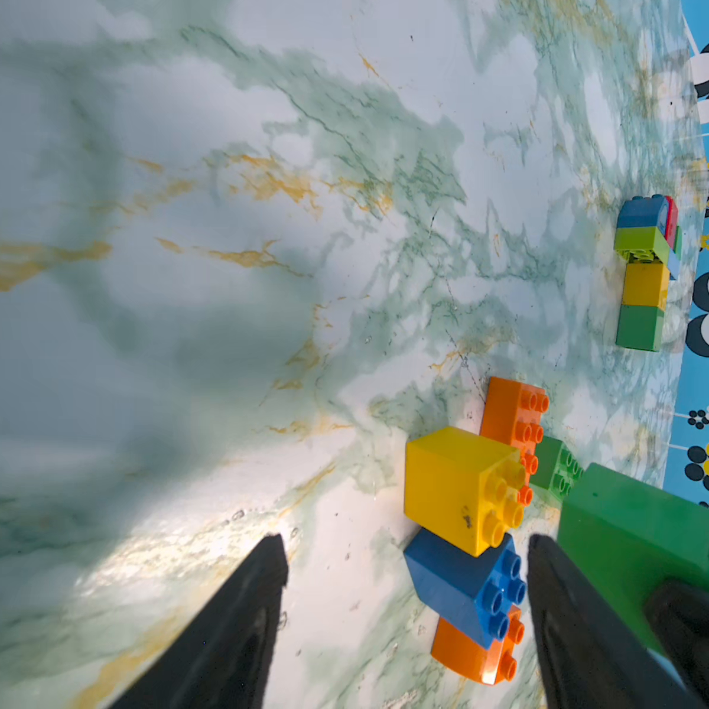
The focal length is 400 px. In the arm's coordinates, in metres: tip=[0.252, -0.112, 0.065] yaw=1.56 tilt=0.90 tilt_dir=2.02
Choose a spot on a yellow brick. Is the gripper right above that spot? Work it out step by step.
Yellow brick: pixel (458, 485)
Where the gripper would land: (275, 484)
Error right in the image ≈ 0.061 m
Error up in the image ≈ -0.013 m
Image right, in the arm's axes = (cos(yaw), sin(yaw)) = (cos(1.56), sin(1.56)) = (0.011, 1.000)
Image up, in the arm's axes = (-sin(yaw), cos(yaw)) = (-1.000, 0.011)
Move = error right × image right + error up × image up = 0.061 × (0.011, 1.000) + (-0.013) × (-1.000, 0.011) = (0.014, 0.061) m
Target = tip + move = (0.252, -0.112) + (0.014, 0.061) = (0.266, -0.051) m
Length of the move = √(0.014² + 0.061²) = 0.063 m
Lined up (within 0.02 m)? 0.063 ≥ 0.02, so no
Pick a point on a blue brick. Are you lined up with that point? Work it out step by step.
Blue brick: pixel (464, 579)
Where the gripper would land: (275, 484)
Error right in the image ≈ 0.066 m
Error up in the image ≈ -0.053 m
Image right, in the arm's axes = (cos(yaw), sin(yaw)) = (cos(1.56), sin(1.56)) = (0.011, 1.000)
Image up, in the arm's axes = (-sin(yaw), cos(yaw)) = (-1.000, 0.011)
Move = error right × image right + error up × image up = 0.066 × (0.011, 1.000) + (-0.053) × (-1.000, 0.011) = (0.054, 0.065) m
Target = tip + move = (0.252, -0.112) + (0.054, 0.065) = (0.306, -0.047) m
Length of the move = √(0.054² + 0.065²) = 0.085 m
Lined up (within 0.02 m)? 0.085 ≥ 0.02, so no
